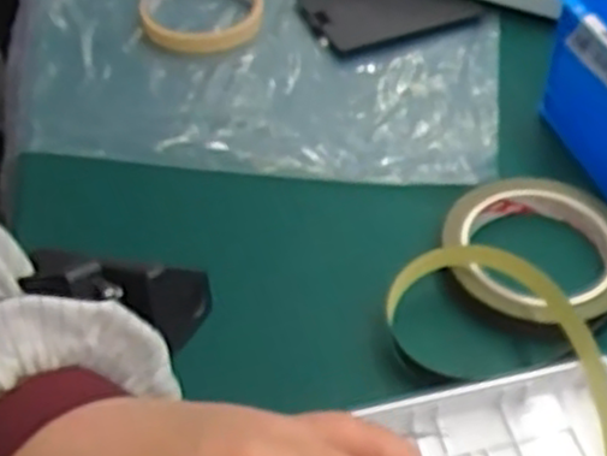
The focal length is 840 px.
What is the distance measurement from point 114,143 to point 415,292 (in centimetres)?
21.3

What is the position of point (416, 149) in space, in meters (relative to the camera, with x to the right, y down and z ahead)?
(0.069, -0.048, 0.510)

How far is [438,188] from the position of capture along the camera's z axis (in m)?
0.48

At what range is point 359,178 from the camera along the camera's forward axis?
49.2 centimetres

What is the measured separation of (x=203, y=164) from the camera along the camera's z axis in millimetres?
513

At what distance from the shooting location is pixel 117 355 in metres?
0.27

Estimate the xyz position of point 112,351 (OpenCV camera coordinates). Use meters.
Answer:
(-0.059, 0.038, 0.269)

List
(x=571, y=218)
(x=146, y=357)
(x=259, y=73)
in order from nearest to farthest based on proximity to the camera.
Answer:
(x=146, y=357), (x=571, y=218), (x=259, y=73)

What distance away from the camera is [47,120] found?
0.54 metres

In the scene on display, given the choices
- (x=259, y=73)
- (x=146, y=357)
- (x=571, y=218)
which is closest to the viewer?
(x=146, y=357)

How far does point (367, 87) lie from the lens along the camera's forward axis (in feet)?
1.82

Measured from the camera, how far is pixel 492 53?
577 millimetres

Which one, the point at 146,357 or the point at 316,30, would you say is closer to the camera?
the point at 146,357

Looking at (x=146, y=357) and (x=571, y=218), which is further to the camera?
(x=571, y=218)

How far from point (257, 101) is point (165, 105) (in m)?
0.06

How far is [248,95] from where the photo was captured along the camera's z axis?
547mm

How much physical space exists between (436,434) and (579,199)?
0.556 ft

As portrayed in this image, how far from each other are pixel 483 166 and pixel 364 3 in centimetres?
20.1

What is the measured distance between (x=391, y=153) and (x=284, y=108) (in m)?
0.08

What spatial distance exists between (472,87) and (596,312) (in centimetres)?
20.1

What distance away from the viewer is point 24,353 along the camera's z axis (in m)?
0.25

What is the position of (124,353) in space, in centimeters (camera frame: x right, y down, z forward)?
(-5.6, 3.9, 27.1)

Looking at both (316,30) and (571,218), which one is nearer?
(571,218)
